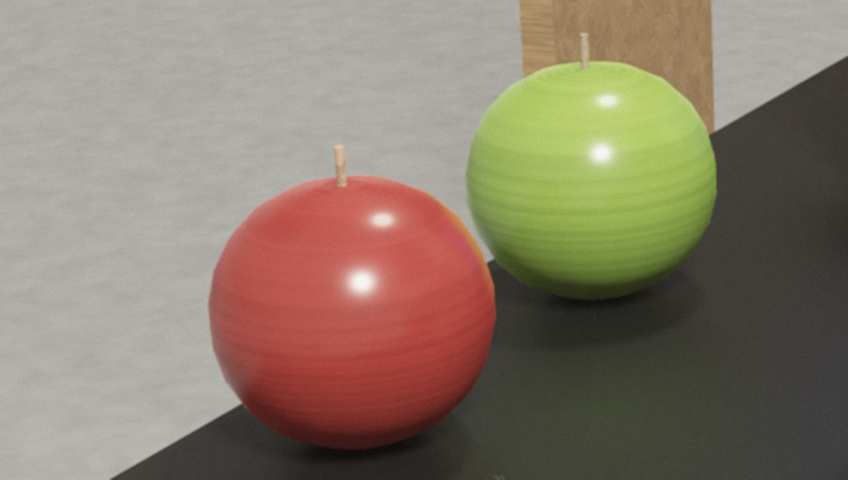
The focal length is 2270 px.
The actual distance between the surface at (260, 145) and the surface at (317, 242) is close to 376 cm.
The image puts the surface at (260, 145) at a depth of 430 cm.
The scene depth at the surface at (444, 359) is 56 cm.
